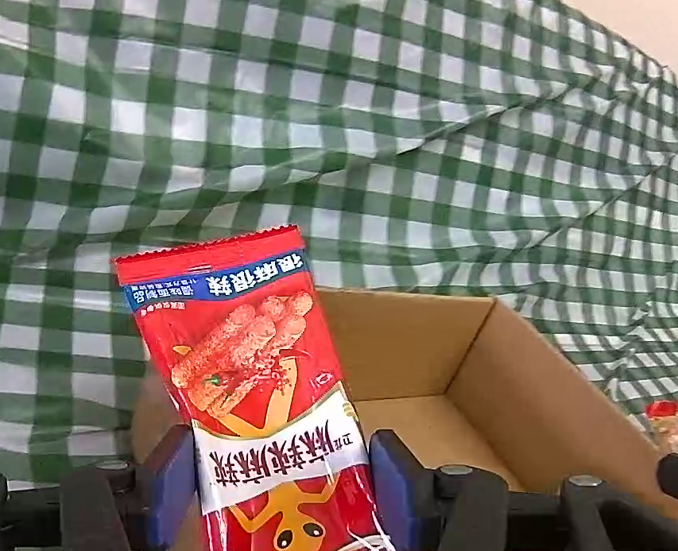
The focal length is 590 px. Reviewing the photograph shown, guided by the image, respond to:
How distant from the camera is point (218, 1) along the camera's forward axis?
0.532 meters

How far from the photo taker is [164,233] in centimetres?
56.2

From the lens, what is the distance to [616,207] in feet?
2.910

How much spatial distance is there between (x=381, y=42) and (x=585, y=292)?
496 millimetres

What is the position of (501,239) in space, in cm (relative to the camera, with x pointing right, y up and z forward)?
(21.2, 4.7, 75.0)

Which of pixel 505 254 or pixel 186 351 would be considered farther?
pixel 505 254

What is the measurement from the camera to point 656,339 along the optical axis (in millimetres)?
893

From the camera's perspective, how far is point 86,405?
39.1cm

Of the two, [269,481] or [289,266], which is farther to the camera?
[289,266]

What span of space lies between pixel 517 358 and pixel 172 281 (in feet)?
1.163

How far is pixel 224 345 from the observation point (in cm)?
16.1

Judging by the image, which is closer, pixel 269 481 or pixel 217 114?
pixel 269 481

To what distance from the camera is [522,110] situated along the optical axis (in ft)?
2.429

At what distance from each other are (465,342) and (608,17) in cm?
76.2

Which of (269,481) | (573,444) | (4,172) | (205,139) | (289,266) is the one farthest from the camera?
(205,139)

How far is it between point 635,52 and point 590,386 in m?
0.731

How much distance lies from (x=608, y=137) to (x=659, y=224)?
23.1cm

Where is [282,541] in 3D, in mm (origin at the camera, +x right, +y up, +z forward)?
(-13, -67, 138)

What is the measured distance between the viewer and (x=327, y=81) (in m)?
0.608

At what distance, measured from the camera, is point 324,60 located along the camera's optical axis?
1.966 feet

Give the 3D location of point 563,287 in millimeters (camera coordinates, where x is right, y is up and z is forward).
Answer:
(333, -16, 831)

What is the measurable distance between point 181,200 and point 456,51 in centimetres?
38.2

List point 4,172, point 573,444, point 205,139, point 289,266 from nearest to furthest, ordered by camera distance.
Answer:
point 289,266, point 573,444, point 4,172, point 205,139
